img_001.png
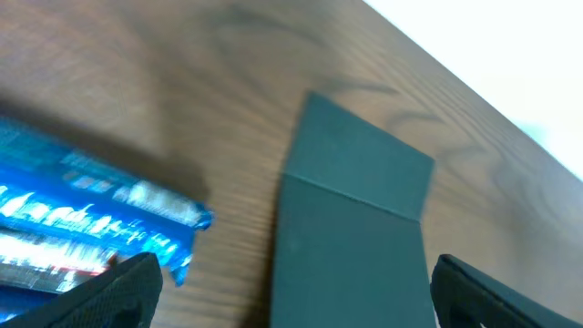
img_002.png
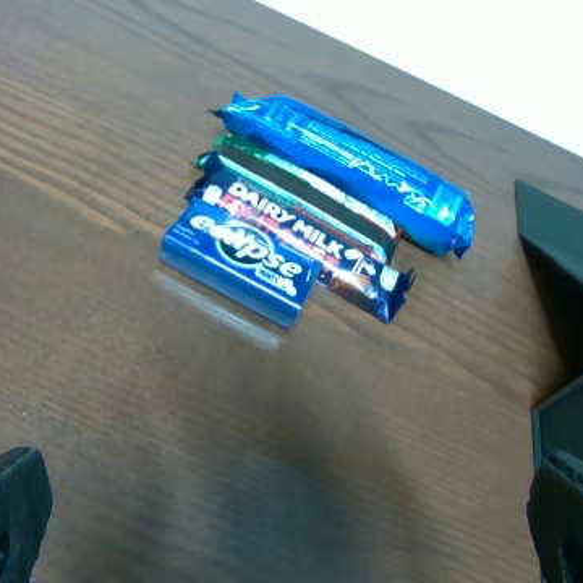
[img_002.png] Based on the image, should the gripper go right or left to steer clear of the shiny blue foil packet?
Left.
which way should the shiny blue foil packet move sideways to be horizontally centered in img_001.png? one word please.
Right.
